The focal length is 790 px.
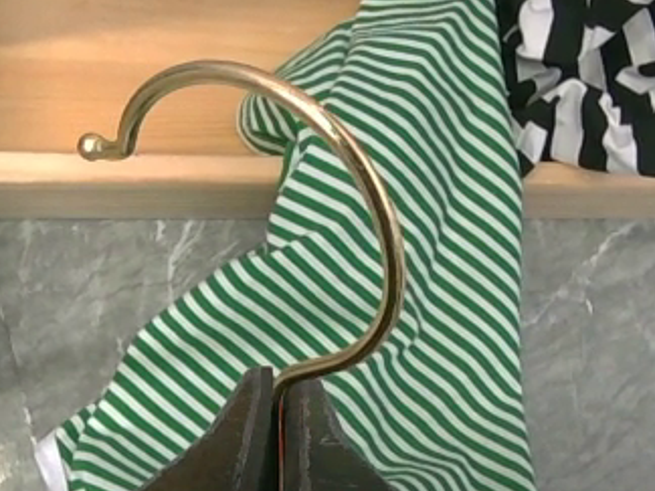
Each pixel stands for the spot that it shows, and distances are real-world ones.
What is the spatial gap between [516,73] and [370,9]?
0.298 feet

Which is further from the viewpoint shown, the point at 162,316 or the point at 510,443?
the point at 510,443

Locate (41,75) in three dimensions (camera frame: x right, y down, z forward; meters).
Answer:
(-0.160, -0.095, 0.447)

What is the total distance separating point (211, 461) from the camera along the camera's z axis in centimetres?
9.7

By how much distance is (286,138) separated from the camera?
426 mm

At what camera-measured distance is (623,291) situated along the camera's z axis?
512 millimetres

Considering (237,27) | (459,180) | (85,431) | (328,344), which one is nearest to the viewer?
(85,431)

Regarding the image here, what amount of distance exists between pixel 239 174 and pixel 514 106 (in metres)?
0.164

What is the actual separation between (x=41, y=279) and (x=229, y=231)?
10.5 cm

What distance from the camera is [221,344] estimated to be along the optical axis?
1.272ft

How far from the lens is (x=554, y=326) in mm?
490

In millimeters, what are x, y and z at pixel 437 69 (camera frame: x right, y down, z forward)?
(58, -92, 421)

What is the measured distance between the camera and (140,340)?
386mm

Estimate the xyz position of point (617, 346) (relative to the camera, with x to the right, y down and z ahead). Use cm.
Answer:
(18.3, 6.4, 49.8)

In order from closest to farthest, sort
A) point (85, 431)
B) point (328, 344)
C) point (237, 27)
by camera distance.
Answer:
point (85, 431)
point (328, 344)
point (237, 27)

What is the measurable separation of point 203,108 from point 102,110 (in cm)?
5.7

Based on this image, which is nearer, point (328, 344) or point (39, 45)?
point (328, 344)

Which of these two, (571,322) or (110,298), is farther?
(571,322)

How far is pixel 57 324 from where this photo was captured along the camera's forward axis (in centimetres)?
41.0

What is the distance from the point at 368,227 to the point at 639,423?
9.04 inches

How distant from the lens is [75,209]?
1.364 ft

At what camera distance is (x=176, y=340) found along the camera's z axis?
1.263ft

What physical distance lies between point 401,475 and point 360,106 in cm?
18.5
